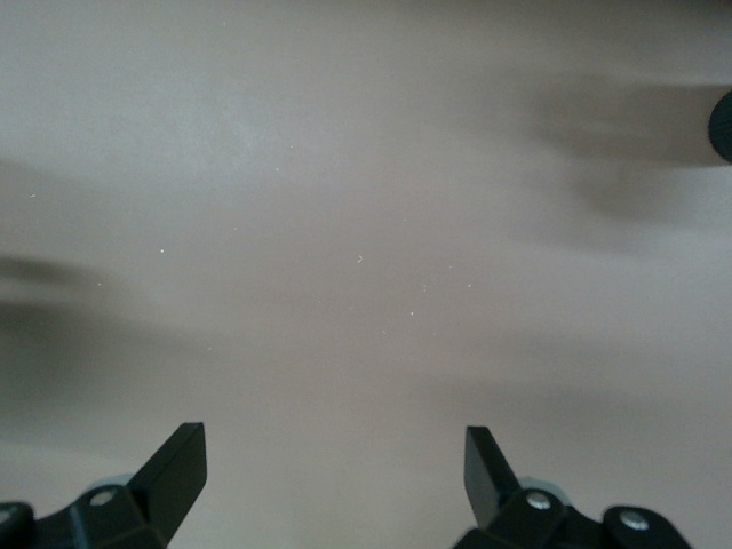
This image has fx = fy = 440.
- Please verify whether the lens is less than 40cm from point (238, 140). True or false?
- False.
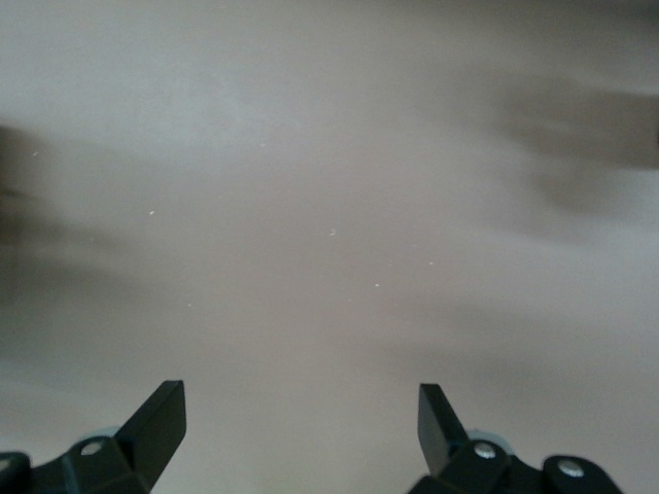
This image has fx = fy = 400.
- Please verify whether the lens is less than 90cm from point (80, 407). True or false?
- True.
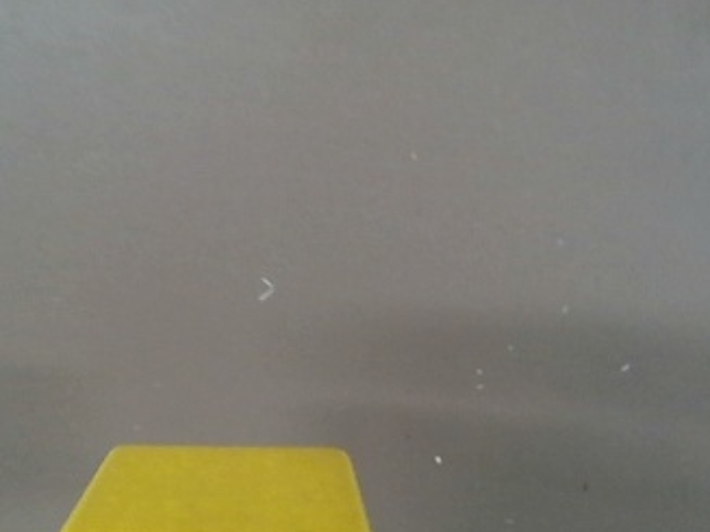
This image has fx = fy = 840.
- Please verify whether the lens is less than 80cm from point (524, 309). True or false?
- True.
